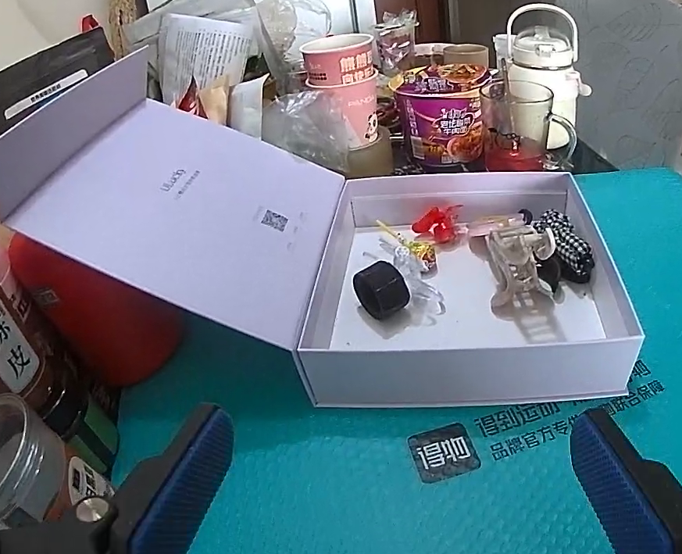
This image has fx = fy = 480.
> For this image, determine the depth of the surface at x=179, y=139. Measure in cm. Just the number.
39.8
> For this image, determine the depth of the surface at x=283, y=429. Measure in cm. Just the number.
32.0
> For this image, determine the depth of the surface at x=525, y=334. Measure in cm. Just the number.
34.1
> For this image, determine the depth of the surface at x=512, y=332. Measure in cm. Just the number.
34.7
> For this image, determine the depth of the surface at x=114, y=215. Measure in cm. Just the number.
31.1
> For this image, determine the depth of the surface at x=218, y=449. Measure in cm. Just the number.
10.8
